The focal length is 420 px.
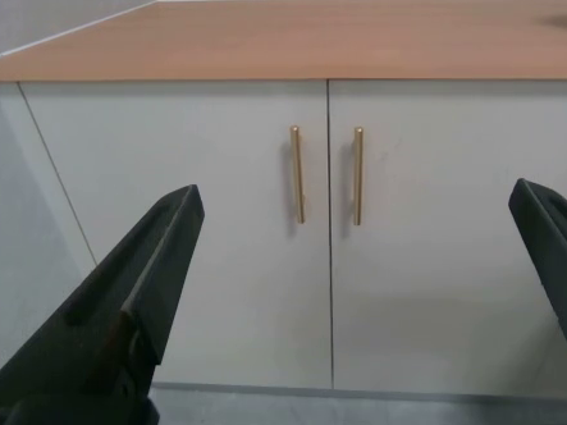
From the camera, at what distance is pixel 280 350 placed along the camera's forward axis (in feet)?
2.759

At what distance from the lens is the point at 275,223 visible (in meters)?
0.657

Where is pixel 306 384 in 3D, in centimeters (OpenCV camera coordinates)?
(5.2, 37.3, 90.5)

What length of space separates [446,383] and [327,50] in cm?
70.3

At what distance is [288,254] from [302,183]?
0.138 metres

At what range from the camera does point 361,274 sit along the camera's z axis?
69.6 cm

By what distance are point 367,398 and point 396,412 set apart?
7.0 cm

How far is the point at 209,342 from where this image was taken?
2.792 feet

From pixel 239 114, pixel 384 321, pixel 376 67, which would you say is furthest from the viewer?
pixel 384 321

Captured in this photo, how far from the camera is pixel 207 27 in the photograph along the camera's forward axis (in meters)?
0.732

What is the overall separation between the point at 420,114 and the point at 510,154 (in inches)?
5.45

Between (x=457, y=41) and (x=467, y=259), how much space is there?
331 millimetres

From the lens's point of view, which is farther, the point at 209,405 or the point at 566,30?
the point at 209,405

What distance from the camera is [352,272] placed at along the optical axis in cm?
69.5

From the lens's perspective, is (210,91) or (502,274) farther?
(502,274)

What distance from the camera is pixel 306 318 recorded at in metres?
0.775

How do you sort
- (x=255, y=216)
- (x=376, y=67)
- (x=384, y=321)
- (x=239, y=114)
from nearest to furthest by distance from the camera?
1. (x=376, y=67)
2. (x=239, y=114)
3. (x=255, y=216)
4. (x=384, y=321)

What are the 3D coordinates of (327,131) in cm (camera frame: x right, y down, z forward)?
(5.9, -10.8, 55.4)

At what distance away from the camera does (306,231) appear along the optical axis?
658 mm

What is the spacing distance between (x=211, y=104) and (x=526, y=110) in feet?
1.318

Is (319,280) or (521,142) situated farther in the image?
(319,280)

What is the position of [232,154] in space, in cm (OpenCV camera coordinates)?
(-6.9, -8.1, 59.6)

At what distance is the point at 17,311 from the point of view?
0.657 m
